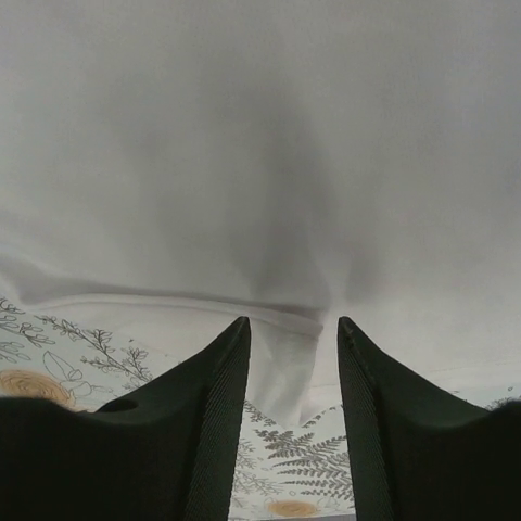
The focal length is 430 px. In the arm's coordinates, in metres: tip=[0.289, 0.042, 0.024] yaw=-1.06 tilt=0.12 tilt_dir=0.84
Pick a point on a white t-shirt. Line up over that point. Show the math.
White t-shirt: at (173, 167)
Spot straight below the gripper: (293, 294)
Gap right in the picture ≈ -0.035 m
Gap up in the picture ≈ 0.052 m
Picture right, in the arm's axes = (cos(yaw), sin(yaw)) = (cos(-1.06), sin(-1.06)) = (0.489, -0.872)
Picture up, in the arm's axes = (-sin(yaw), cos(yaw)) = (0.872, 0.489)
Move = gap right × picture right + gap up × picture up = -0.035 × (0.489, -0.872) + 0.052 × (0.872, 0.489) = (0.028, 0.056) m
Target = tip + move = (0.289, 0.042) + (0.028, 0.056) = (0.317, 0.098) m
Distance to move = √(0.028² + 0.056²) = 0.063 m
Lined up before the move (within 0.02 m)? 0.063 ≥ 0.02, so no
